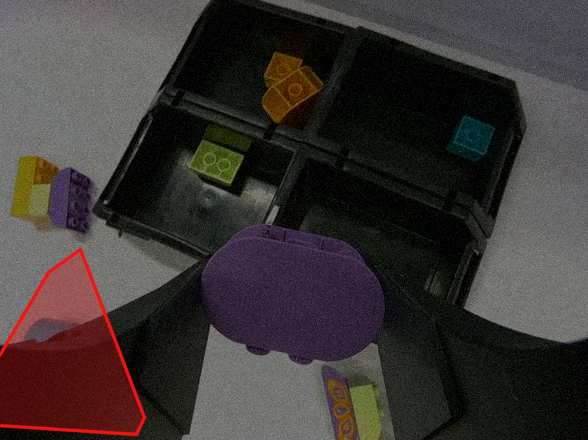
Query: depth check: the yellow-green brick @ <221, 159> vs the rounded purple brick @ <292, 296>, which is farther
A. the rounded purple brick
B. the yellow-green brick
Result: B. the yellow-green brick
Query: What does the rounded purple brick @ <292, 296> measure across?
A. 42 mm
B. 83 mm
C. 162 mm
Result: A. 42 mm
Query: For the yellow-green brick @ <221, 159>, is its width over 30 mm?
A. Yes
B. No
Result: A. Yes
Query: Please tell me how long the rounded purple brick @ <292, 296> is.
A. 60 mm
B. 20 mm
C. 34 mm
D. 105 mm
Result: A. 60 mm
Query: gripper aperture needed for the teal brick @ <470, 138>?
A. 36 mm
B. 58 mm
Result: A. 36 mm
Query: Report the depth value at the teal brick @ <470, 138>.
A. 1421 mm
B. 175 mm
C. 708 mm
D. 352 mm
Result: D. 352 mm
